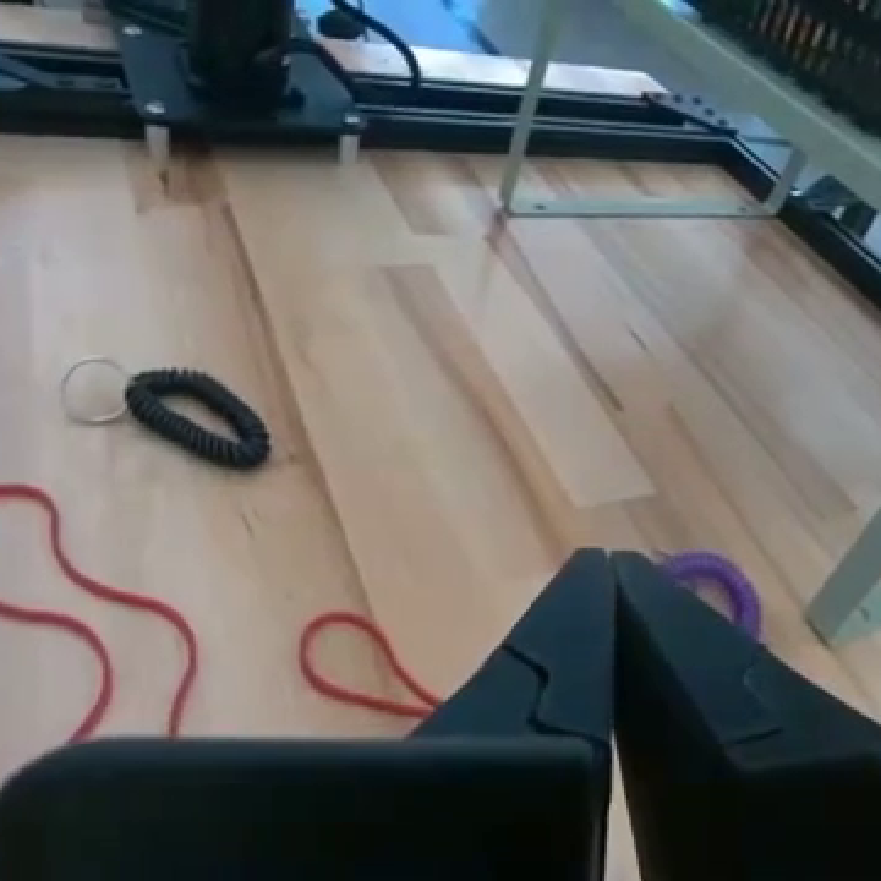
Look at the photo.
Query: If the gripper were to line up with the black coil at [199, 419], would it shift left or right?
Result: left
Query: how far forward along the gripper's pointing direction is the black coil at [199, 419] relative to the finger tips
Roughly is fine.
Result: 8in
